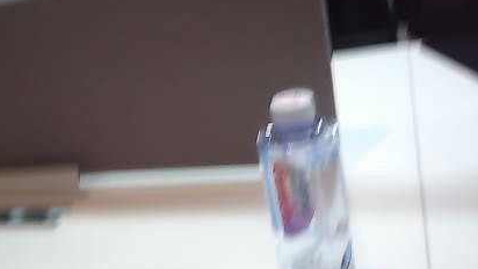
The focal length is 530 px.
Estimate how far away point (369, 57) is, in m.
1.261
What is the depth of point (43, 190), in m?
0.906
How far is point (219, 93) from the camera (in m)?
0.745
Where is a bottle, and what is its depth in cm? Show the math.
Position in the image: (298, 144)
Edges: (273, 224), (347, 214)
Apparent size = √((347 − 273)² + (224 − 214)²) = 75 px
Real size ≈ 5.7 cm
Depth = focal length × real size ÷ apparent size = 530 × 5.7 ÷ 75 = 40.3 cm
